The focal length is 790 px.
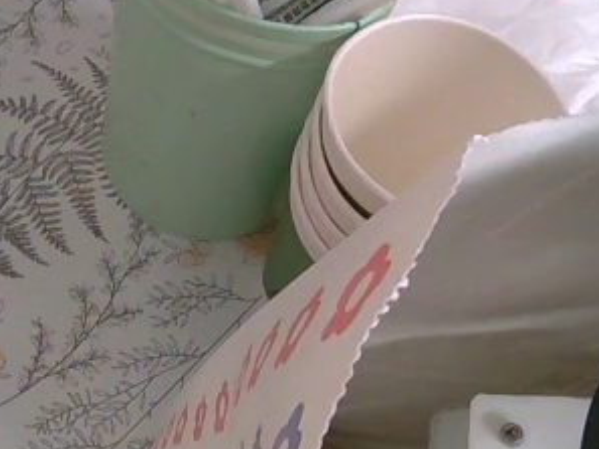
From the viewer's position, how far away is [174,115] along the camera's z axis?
313 millimetres

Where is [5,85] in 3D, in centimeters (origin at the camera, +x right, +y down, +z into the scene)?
(-15.3, -7.2, 40.5)

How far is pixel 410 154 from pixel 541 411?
0.15m

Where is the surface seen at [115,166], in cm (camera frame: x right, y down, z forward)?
(-8.9, -2.8, 37.8)

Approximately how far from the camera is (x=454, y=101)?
301mm

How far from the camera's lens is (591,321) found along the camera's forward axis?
18.3 centimetres

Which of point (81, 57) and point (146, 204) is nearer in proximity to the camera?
point (146, 204)

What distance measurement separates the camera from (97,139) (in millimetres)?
404

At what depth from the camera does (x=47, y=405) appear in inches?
13.22

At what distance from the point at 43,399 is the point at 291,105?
16.7 cm

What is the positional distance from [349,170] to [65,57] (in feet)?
0.78

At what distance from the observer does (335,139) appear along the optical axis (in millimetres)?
246

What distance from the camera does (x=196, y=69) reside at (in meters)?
0.28

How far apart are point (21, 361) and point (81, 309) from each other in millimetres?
36

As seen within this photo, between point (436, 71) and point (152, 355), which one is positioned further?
point (152, 355)

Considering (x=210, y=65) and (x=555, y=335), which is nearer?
(x=555, y=335)

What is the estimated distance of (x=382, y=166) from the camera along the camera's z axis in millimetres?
324

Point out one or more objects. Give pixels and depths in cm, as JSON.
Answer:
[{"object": "pale green pot", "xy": [186, 103], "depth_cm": 30.3}]
